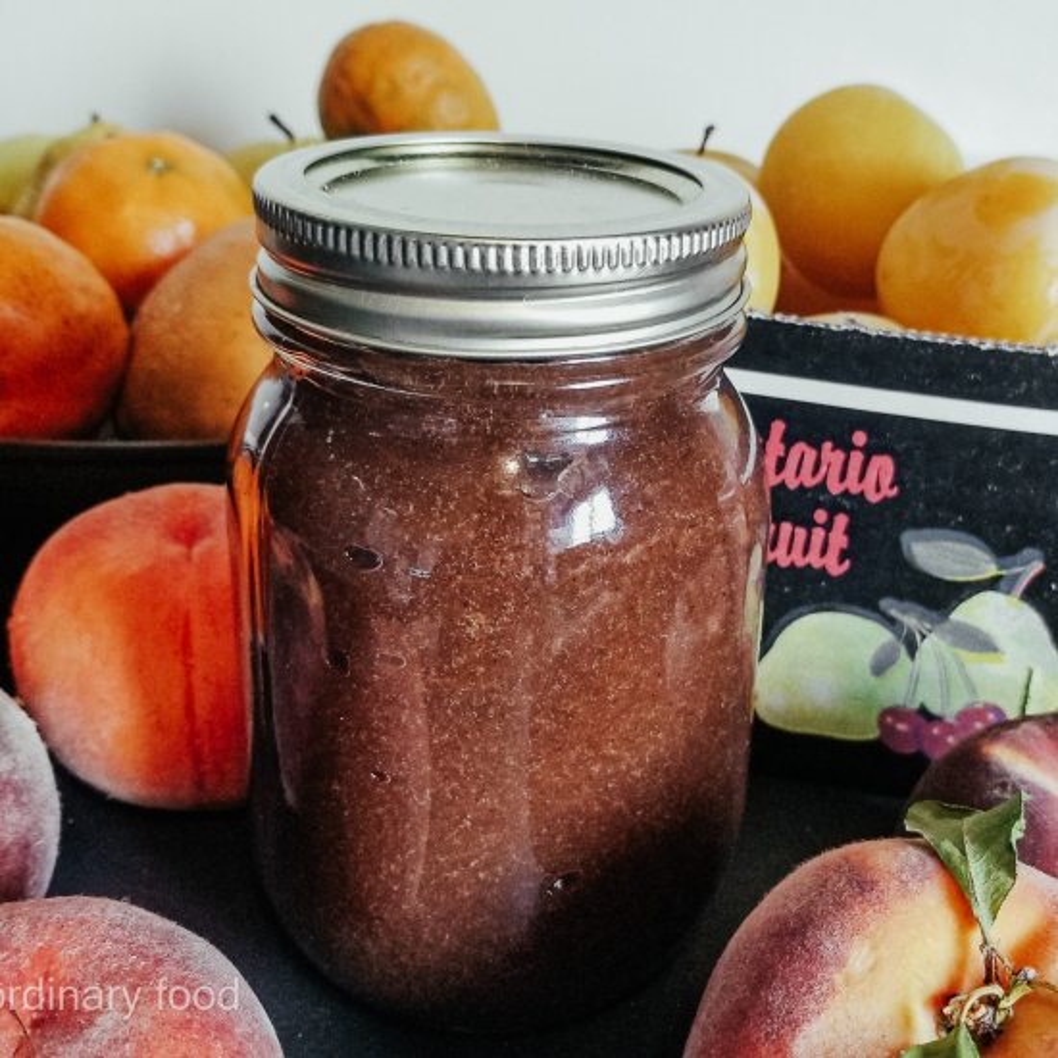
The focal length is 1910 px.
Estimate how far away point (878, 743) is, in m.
0.371
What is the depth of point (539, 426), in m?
0.277
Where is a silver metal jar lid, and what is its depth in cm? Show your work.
Pixel: (497, 245)
Opposite edges: (258, 233), (743, 252)
Span in the image = √((743 − 258)² + (252 − 233)²) = 485 px
Real span ≈ 6.9 cm
Depth = focal length × real span / span in the image = 1910 × 6.9 / 485 = 27.2 cm
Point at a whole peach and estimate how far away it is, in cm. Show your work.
Pixel: (139, 647)
Opposite edges: (120, 497), (158, 805)
Span in the image = √((158 − 120)² + (805 − 497)²) = 310 px
Real span ≈ 5.7 cm
Depth = focal length × real span / span in the image = 1910 × 5.7 / 310 = 35.1 cm
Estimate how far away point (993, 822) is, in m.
0.270
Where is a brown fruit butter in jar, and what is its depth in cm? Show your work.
Pixel: (501, 566)
Opposite edges: (493, 1028), (501, 135)
Span in the image = √((501 − 493)² + (1028 − 135)²) = 893 px
Real span ≈ 13.5 cm
Depth = focal length × real span / span in the image = 1910 × 13.5 / 893 = 28.9 cm
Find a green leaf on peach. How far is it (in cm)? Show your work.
Pixel: (974, 849)
Opposite edges: (939, 801), (993, 947)
Span in the image = √((993 − 939)² + (947 − 801)²) = 156 px
Real span ≈ 2.2 cm
Depth = focal length × real span / span in the image = 1910 × 2.2 / 156 = 26.9 cm
